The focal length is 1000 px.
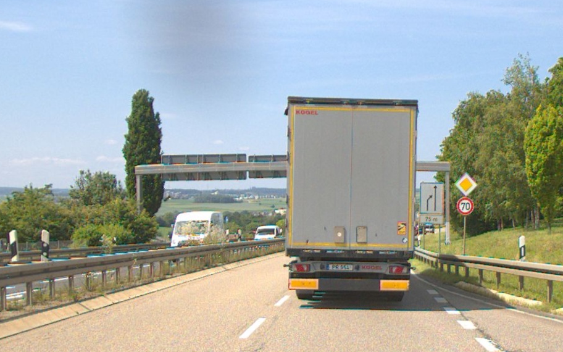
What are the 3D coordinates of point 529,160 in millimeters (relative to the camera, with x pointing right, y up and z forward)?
(13166, 787, 52205)

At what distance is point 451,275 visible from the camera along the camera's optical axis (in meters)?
30.9

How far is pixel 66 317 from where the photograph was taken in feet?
57.8

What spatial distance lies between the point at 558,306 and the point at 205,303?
7.32 metres

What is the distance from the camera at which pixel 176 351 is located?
1283 centimetres

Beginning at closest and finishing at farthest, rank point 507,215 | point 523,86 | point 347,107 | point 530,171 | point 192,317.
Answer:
point 192,317, point 347,107, point 530,171, point 523,86, point 507,215

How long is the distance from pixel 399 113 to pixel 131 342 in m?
7.44

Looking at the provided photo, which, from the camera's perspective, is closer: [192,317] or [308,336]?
[308,336]

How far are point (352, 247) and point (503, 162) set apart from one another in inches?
1778

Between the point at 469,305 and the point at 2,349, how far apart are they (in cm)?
1072

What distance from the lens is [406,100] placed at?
1901 cm

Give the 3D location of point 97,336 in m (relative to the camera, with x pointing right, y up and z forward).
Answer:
(-2.64, -2.22, 14.59)

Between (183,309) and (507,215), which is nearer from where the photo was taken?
(183,309)

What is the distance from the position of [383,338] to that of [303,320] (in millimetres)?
3119

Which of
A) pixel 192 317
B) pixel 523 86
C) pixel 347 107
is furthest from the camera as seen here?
pixel 523 86

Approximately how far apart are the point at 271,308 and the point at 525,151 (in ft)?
118

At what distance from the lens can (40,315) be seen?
16528 mm

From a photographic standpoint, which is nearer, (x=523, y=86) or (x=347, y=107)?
(x=347, y=107)

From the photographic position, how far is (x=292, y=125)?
18.9 meters

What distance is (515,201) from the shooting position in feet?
209

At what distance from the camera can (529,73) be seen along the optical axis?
63957 mm

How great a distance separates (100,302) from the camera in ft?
65.9

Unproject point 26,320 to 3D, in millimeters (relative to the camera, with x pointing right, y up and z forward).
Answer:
(-3928, -2131, 15757)
